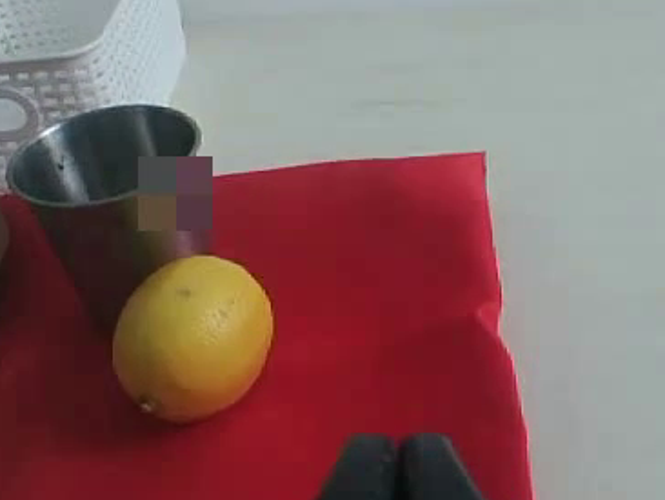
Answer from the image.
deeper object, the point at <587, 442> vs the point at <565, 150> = point at <565, 150>
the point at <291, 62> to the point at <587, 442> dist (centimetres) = 36.0
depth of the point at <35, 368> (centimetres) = 38.7
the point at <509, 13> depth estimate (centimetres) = 62.1
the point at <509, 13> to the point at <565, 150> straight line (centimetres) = 18.2
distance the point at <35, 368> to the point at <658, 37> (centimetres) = 42.1
